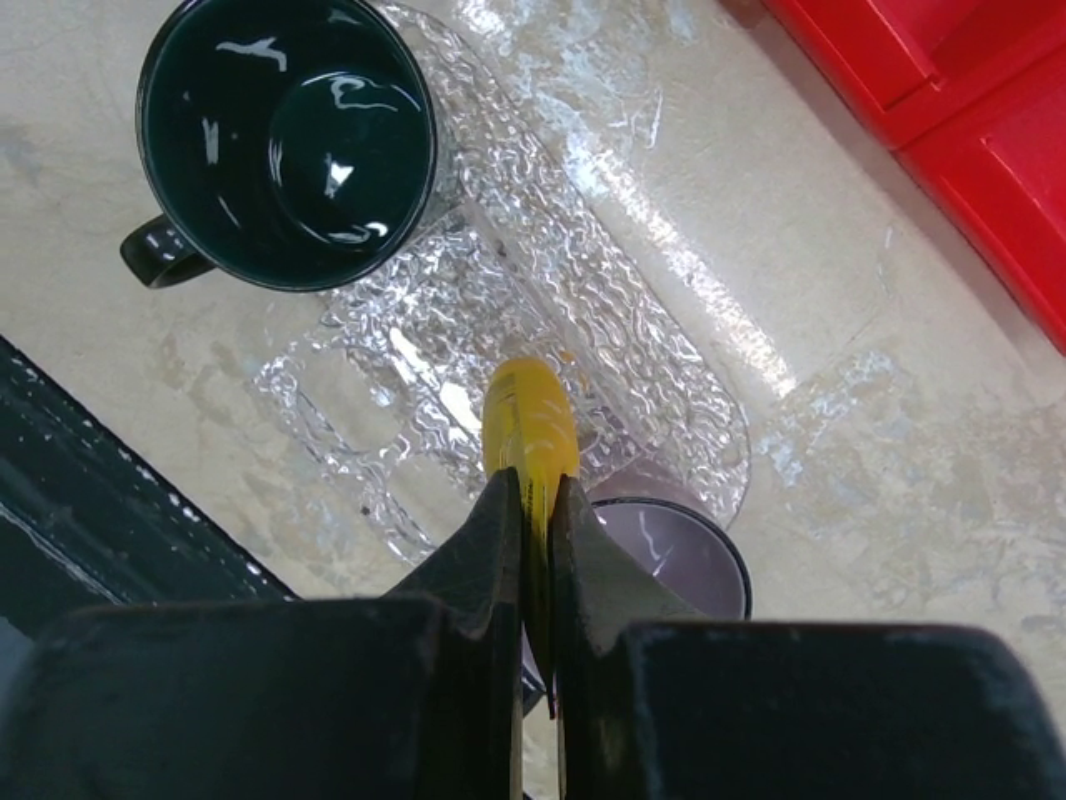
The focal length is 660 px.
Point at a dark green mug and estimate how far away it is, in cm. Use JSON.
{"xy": [287, 125], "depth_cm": 25.7}
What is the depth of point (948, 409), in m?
0.31
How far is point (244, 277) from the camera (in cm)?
19.8
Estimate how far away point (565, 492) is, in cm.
12.8
